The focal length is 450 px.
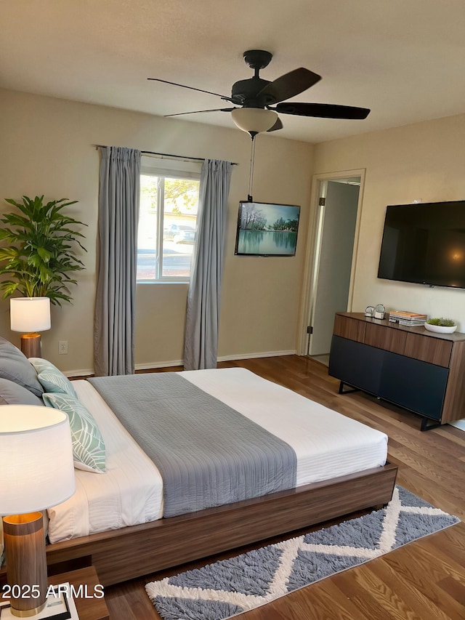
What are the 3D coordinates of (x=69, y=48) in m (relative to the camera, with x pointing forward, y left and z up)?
(2.92, 1.06, 1.70)

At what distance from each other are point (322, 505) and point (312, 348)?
372cm

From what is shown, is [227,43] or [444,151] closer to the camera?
[227,43]

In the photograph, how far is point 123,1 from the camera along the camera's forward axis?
2279mm

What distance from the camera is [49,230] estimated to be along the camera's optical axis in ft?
13.1

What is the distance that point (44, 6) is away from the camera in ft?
7.82

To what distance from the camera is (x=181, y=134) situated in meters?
4.71

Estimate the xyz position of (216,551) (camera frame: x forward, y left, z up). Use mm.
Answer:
(2061, 72, -1104)

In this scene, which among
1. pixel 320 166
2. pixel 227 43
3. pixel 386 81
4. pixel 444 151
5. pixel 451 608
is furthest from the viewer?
pixel 320 166

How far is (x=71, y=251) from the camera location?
4.38 metres

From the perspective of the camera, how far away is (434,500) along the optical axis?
2734 millimetres

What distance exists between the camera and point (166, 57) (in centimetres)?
299

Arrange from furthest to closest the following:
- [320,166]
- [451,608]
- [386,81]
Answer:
[320,166], [386,81], [451,608]

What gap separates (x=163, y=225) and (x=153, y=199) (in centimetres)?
29

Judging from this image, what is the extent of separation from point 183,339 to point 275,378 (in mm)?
1129

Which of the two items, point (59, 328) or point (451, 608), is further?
point (59, 328)

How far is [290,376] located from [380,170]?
7.86 ft

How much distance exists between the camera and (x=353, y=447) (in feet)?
7.88

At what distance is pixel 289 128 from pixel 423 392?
2978 mm

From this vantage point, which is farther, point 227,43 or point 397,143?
point 397,143

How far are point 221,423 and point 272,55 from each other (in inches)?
89.9

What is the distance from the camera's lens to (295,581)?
2006 mm

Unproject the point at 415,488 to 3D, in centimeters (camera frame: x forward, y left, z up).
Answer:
(286, -116, -113)
